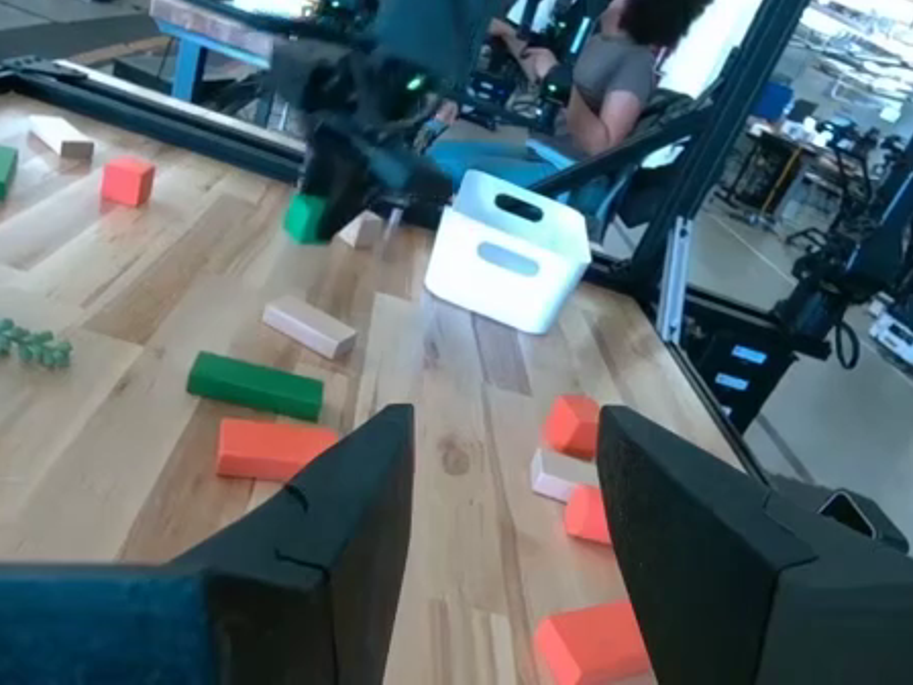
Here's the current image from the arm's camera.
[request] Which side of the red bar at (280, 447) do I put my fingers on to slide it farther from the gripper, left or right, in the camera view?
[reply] right
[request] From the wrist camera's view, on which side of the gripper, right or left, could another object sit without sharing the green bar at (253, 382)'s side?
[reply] right
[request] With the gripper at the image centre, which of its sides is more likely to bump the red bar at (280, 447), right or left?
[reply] left
